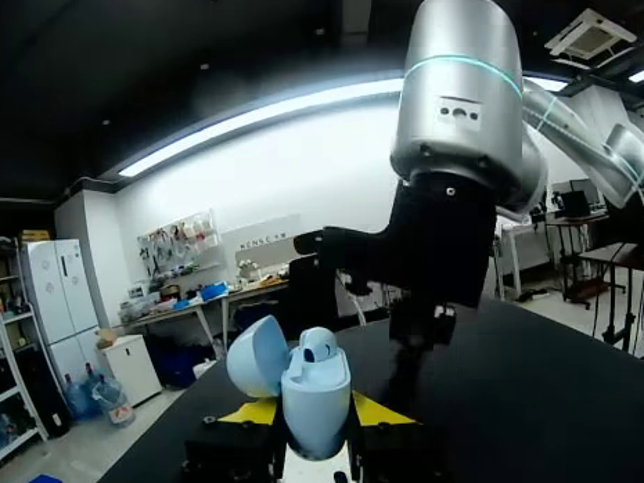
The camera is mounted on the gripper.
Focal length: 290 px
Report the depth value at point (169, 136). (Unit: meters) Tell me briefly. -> 2.85 metres or so.
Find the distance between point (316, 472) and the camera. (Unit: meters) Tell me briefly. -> Approximately 0.20 metres.
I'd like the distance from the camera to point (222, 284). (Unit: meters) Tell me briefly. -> Close to 2.87 metres.
